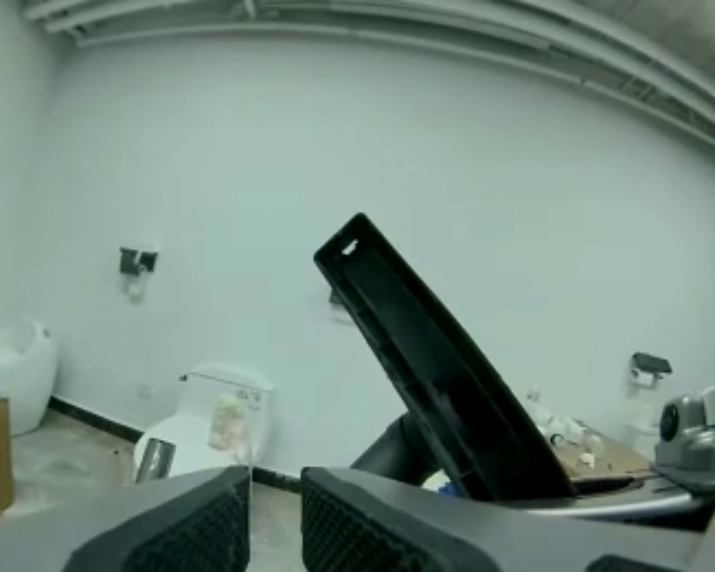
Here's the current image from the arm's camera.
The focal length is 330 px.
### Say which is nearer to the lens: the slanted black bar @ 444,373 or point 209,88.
the slanted black bar @ 444,373

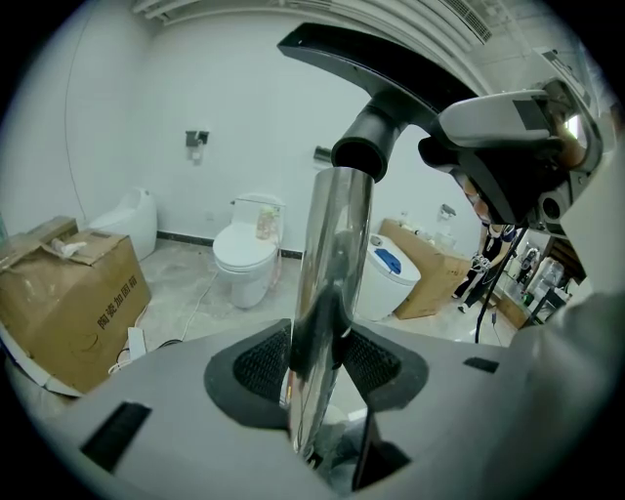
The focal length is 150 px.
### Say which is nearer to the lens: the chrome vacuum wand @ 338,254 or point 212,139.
the chrome vacuum wand @ 338,254

